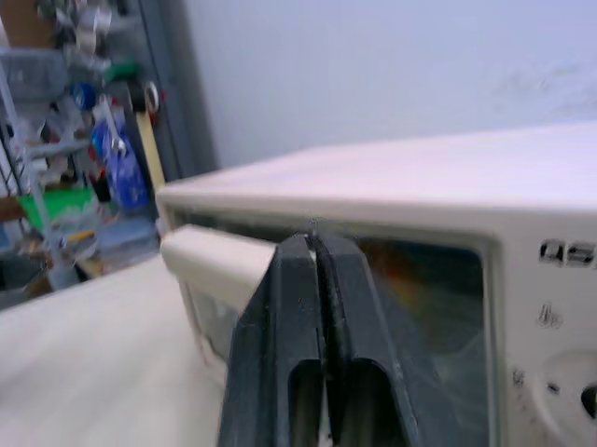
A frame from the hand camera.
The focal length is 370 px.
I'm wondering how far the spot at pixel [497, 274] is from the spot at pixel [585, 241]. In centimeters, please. 3.0 centimeters.
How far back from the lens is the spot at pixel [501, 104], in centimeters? 54.8 centimeters.
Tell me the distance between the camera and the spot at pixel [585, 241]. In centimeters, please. 10.4 centimeters.
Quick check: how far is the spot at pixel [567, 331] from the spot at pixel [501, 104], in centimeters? 53.5 centimeters.
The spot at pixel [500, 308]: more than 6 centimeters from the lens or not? Yes.
